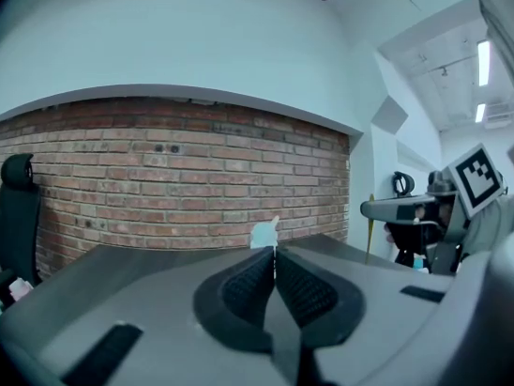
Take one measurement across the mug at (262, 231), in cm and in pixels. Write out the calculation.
Physical size ≈ 7.6 cm
Edges: (251, 231), (277, 233)
Size in pixels = √((277 − 251)² + (233 − 231)²) = 26 px
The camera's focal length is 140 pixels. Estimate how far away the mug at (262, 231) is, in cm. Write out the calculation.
Distance from the camera = focal length × physical size ÷ size in pixels = 140 × 7.6 ÷ 26 = 40.9 cm
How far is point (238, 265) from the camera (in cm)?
7.5
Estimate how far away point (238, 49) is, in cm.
50.7
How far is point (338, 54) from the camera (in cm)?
80.2
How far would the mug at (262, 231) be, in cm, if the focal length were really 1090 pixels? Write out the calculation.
Distance from the camera = focal length × physical size ÷ size in pixels = 1090 × 7.6 ÷ 26 = 318.6 cm
